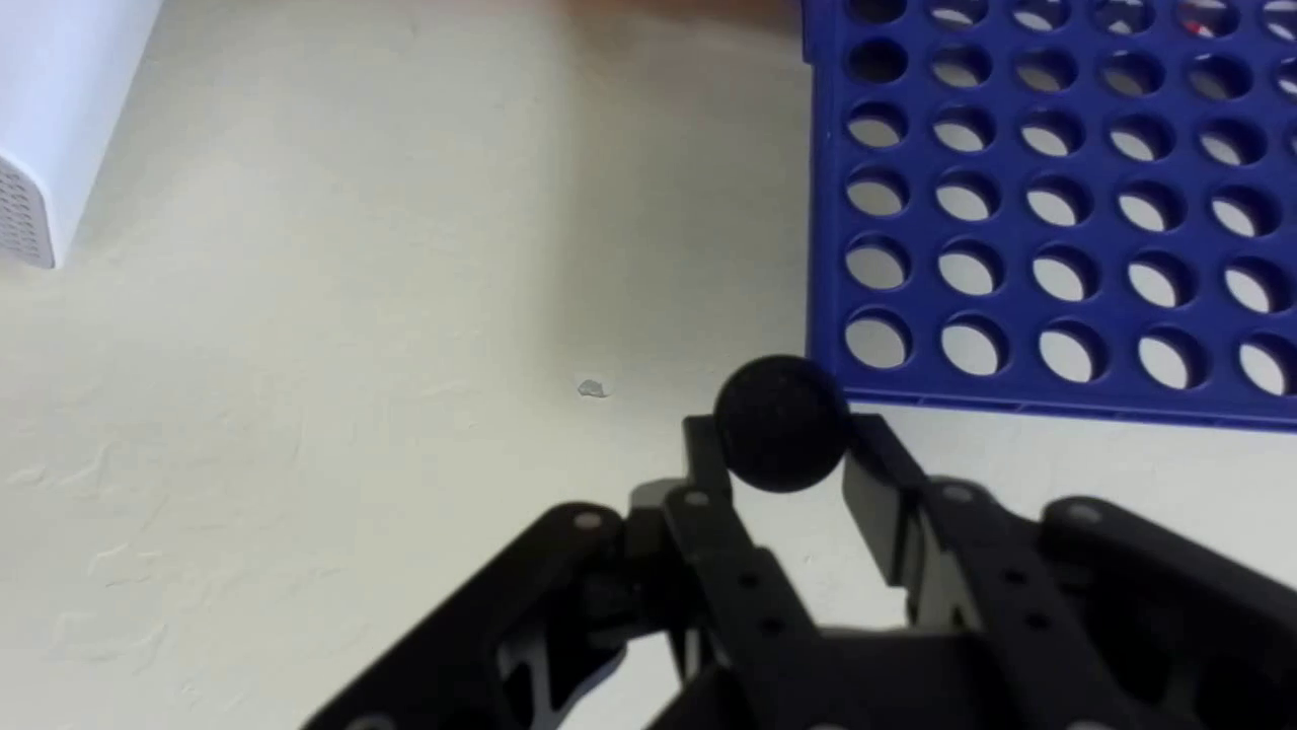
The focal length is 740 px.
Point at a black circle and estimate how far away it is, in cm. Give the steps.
Location: (780, 417)
Opposite edges: (746, 364), (813, 484)
Size in pixels = sqrt((813 - 746)^2 + (484 - 364)^2) = 137 px
Actual size: about 3.1 cm
Depth = focal length * actual size / size in pixels = 740 * 3.1 / 137 = 16.7 cm
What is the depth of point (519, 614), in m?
0.10
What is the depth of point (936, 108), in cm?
30.1
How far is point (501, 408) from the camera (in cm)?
33.9
